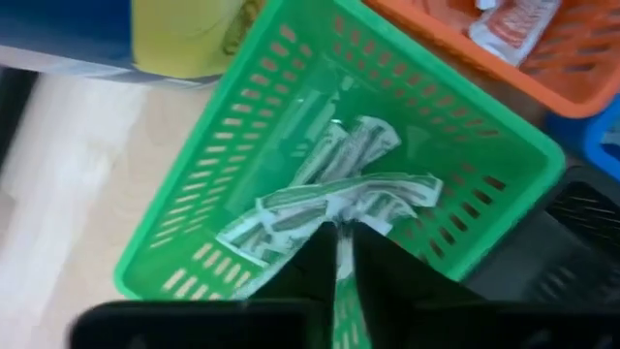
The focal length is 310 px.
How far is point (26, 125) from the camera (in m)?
0.188
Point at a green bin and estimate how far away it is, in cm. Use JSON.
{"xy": [262, 115], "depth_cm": 15.1}
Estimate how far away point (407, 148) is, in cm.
15.7
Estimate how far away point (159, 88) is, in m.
0.171
